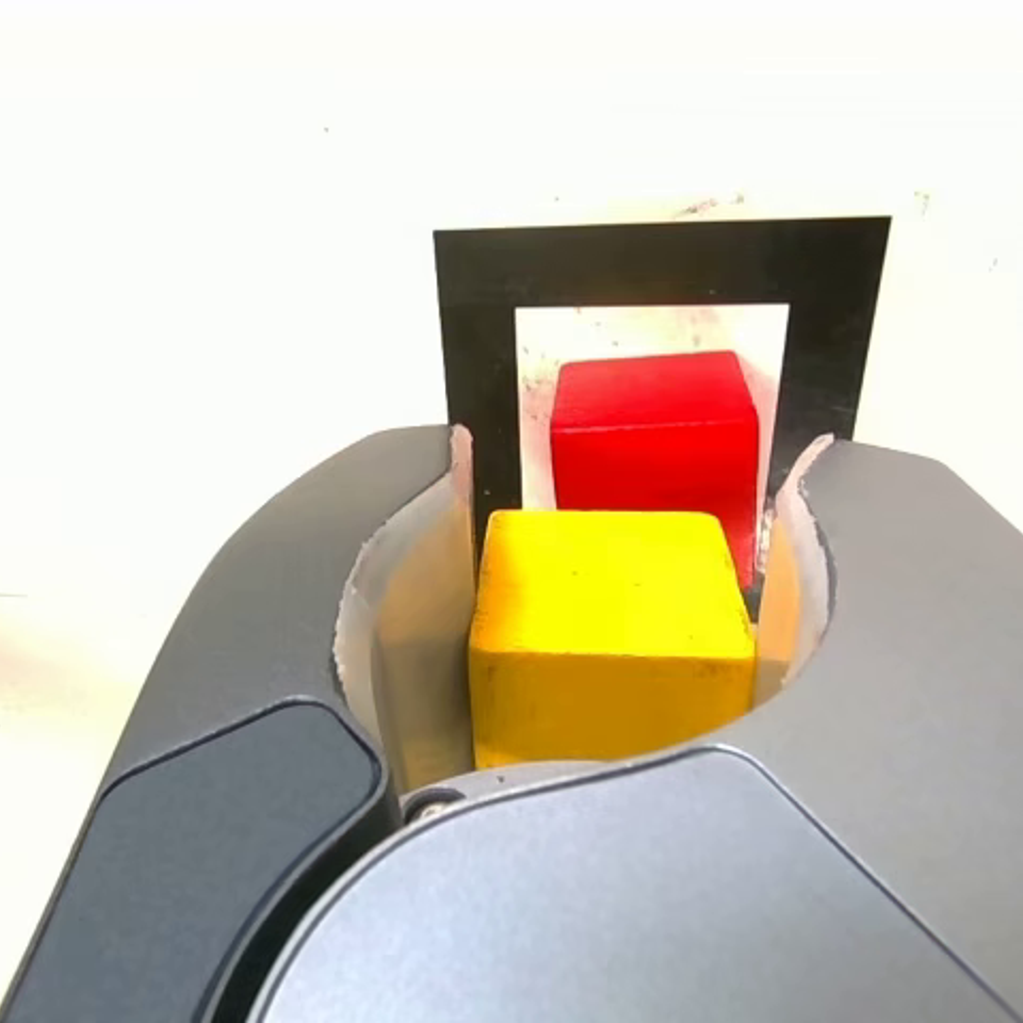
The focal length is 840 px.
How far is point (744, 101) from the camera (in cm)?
16.6
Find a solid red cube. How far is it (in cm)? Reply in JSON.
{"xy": [657, 431], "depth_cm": 16.2}
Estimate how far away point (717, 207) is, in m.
0.177
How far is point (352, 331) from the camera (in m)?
0.205
